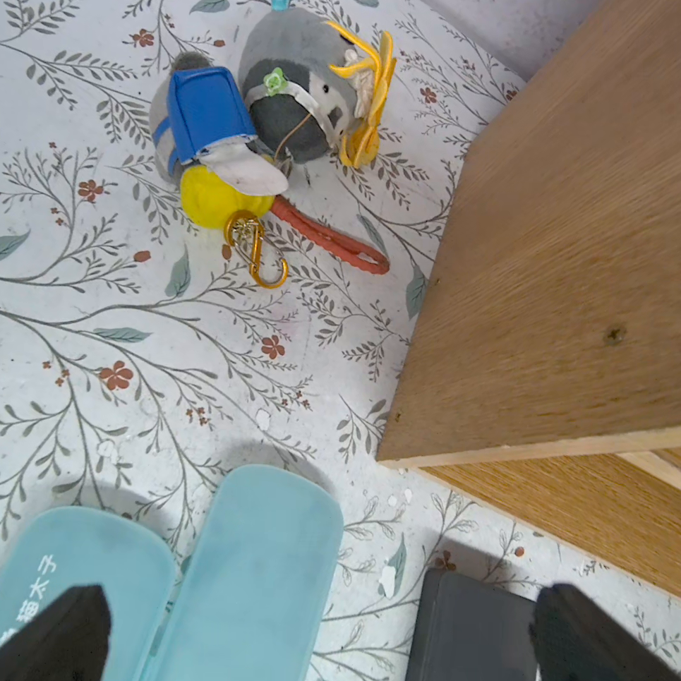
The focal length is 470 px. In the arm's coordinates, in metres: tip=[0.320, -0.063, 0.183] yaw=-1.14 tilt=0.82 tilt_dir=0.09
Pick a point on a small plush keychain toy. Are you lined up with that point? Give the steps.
Small plush keychain toy: at (276, 107)
Spot straight below the gripper: (229, 540)
Error right in the image ≈ 0.010 m
Error up in the image ≈ 0.221 m
Image right, in the arm's axes = (cos(yaw), sin(yaw)) = (cos(-1.14), sin(-1.14)) = (0.418, -0.909)
Image up, in the arm's axes = (-sin(yaw), cos(yaw)) = (0.909, 0.418)
Move = error right · image right + error up · image up = 0.010 · (0.418, -0.909) + 0.221 · (0.909, 0.418) = (0.205, 0.083) m
Target = tip + move = (0.320, -0.063) + (0.205, 0.083) = (0.525, 0.020) m
Length of the move = √(0.205² + 0.083²) = 0.221 m
Lined up (within 0.02 m)? 0.221 ≥ 0.02, so no
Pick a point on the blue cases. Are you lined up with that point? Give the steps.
Blue cases: at (248, 583)
Spot straight below the gripper: (229, 540)
Error right in the image ≈ 0.010 m
Error up in the image ≈ -0.019 m
Image right, in the arm's axes = (cos(yaw), sin(yaw)) = (cos(-1.14), sin(-1.14)) = (0.418, -0.909)
Image up, in the arm's axes = (-sin(yaw), cos(yaw)) = (0.909, 0.418)
Move = error right · image right + error up · image up = 0.010 · (0.418, -0.909) + (-0.019) · (0.909, 0.418) = (-0.013, -0.017) m
Target = tip + move = (0.320, -0.063) + (-0.013, -0.017) = (0.307, -0.080) m
Length of the move = √((-0.013)² + (-0.017)²) = 0.021 m
Lined up (within 0.02 m)? 0.021 ≥ 0.02, so no
